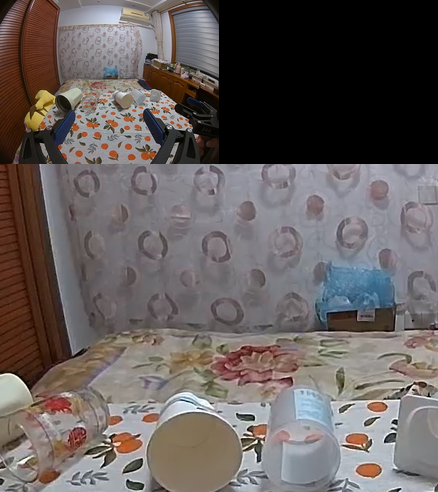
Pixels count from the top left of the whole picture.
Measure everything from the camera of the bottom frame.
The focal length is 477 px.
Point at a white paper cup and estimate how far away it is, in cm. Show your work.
Pixel: (192, 439)
Edge pixels: (147, 443), (241, 447)
Size in pixels = sqrt((241 - 147)**2 + (447 - 443)**2) = 94 px
Actual size ~ 7.0 cm
Distance from the camera = focal length * actual size / size in pixels = 477 * 7.0 / 94 = 35.5 cm
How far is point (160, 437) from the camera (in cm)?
34.6
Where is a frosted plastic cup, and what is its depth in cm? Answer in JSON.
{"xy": [300, 439], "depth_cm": 33.9}
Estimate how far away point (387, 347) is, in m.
1.387
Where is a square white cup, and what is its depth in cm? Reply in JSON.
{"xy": [434, 438], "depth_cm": 33.0}
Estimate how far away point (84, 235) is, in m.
2.376
